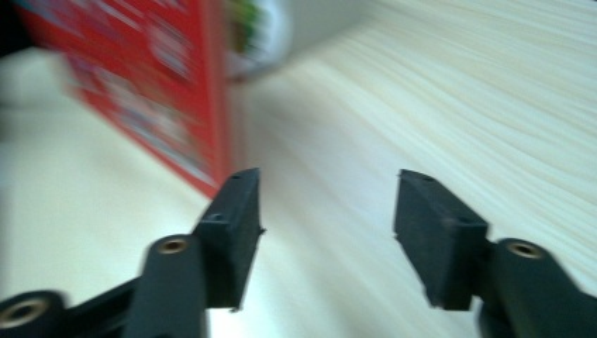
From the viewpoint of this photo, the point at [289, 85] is 12.2 inches away.
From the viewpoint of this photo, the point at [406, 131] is 9.8 inches away.
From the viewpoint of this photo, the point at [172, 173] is 10.0 inches away.
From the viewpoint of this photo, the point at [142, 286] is 2.2 inches away.
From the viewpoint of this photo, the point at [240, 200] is 3.2 inches away.
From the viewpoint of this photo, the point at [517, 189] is 8.0 inches away.
